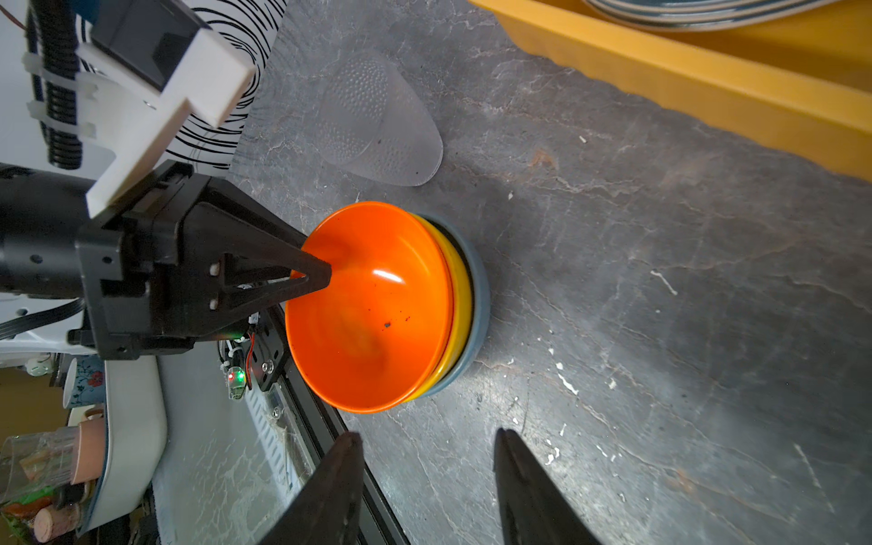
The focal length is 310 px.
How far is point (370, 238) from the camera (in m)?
0.201
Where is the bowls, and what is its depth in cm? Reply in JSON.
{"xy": [373, 311], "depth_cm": 22.0}
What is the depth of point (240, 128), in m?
0.555
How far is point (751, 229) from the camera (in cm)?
14.2
